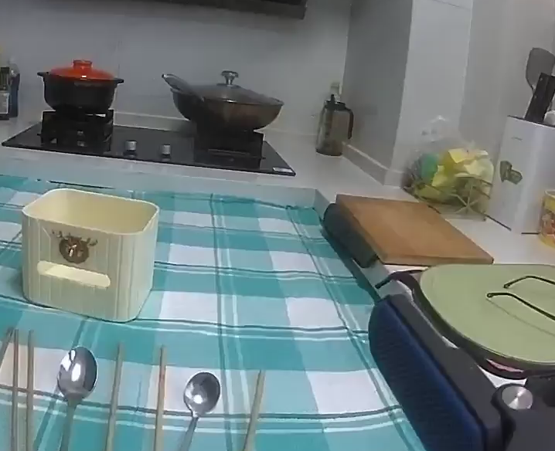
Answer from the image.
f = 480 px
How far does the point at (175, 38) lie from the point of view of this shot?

1447 millimetres

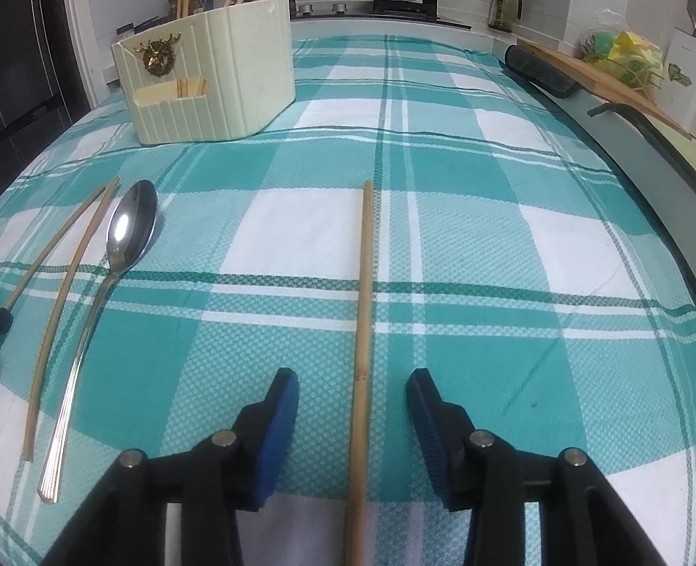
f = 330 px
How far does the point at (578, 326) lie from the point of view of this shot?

133 millimetres

